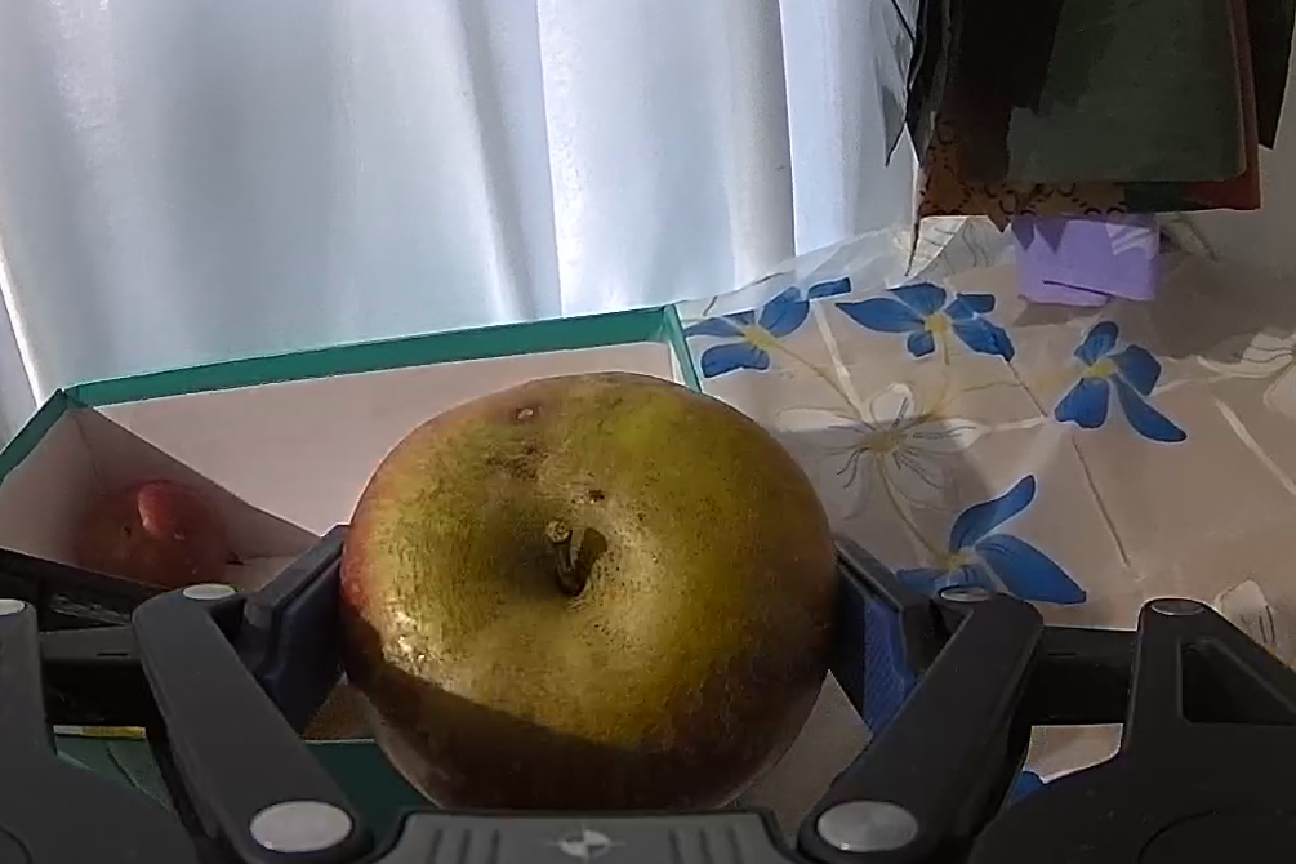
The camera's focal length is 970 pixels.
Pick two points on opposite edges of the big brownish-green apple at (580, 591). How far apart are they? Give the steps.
Real size ≈ 5.8 cm
Edge pixels: (342, 598), (836, 585)
Apparent size = √((836 − 342)² + (598 − 585)²) = 494 px
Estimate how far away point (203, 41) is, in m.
0.488
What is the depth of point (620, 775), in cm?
9.4
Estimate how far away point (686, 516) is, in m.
0.105
